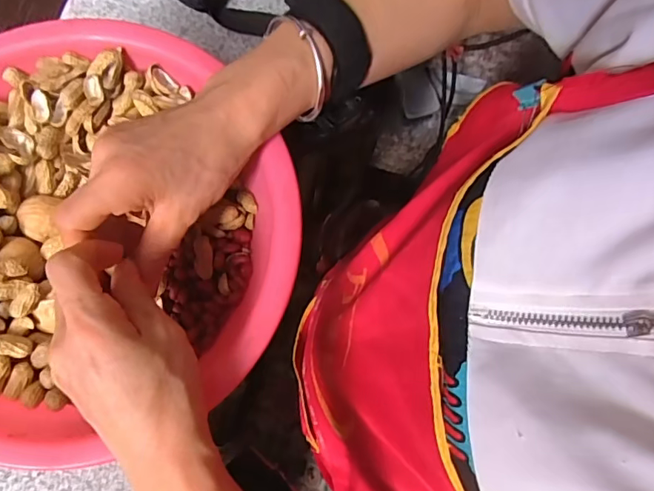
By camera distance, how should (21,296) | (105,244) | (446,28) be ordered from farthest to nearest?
(446,28) → (21,296) → (105,244)

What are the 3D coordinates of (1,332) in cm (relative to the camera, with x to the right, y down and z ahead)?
(-20.1, 5.4, 27.9)

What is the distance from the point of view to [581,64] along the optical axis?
0.819 ft

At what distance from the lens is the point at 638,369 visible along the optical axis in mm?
175

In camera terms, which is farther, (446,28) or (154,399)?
(446,28)

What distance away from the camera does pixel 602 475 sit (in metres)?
0.159

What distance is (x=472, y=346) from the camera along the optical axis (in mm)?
201

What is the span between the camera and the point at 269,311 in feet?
0.904

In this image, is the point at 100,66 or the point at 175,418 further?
the point at 100,66

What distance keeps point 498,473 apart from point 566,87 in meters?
0.153

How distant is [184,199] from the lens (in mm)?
258

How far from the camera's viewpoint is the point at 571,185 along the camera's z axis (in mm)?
192

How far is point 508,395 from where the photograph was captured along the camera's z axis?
18.5 cm

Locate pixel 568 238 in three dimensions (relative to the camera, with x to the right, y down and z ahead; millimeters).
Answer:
(88, -2, 194)

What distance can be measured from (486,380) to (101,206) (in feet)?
0.624

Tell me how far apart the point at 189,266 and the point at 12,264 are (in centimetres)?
10.9

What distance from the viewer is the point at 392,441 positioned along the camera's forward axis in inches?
10.23

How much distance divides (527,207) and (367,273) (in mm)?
176

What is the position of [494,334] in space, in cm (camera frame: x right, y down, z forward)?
(6.5, 3.6, 20.3)

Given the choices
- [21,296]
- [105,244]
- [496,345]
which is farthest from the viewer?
[21,296]

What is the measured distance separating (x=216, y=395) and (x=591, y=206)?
194 mm

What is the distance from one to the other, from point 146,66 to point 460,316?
25.4 cm

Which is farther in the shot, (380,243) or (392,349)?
(380,243)
